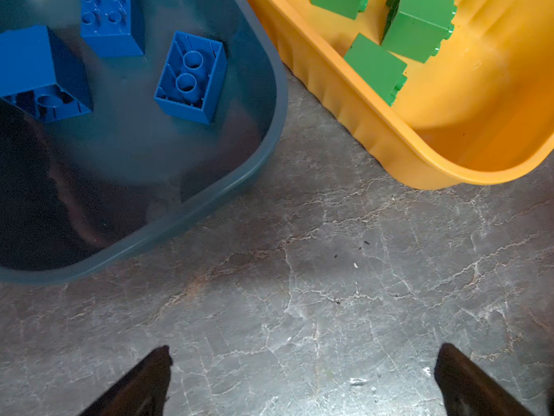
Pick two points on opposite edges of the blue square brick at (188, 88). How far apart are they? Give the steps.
Physical span: about 5.3 cm
Endpoints: (180, 117), (203, 37)
Span in pixels = sqrt((203 - 180)^2 + (117 - 37)^2) = 83 px
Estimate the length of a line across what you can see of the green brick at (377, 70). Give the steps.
Physical span: about 4.2 cm
Endpoints: (348, 51), (402, 87)
Span in pixels = sqrt((402 - 348)^2 + (87 - 51)^2) = 65 px
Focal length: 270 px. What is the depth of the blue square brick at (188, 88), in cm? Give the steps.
Distance from the camera = focal length * physical span / span in pixels = 270 * 5.3 / 83 = 17.2 cm
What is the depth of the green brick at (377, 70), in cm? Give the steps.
Distance from the camera = focal length * physical span / span in pixels = 270 * 4.2 / 65 = 17.4 cm
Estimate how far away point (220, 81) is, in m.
0.192
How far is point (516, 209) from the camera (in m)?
0.208
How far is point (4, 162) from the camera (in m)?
0.155
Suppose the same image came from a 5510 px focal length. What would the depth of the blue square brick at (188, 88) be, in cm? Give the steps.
Distance from the camera = focal length * physical span / span in pixels = 5510 * 5.3 / 83 = 351.8 cm
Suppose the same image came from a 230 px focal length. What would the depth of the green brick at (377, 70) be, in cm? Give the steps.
Distance from the camera = focal length * physical span / span in pixels = 230 * 4.2 / 65 = 14.9 cm
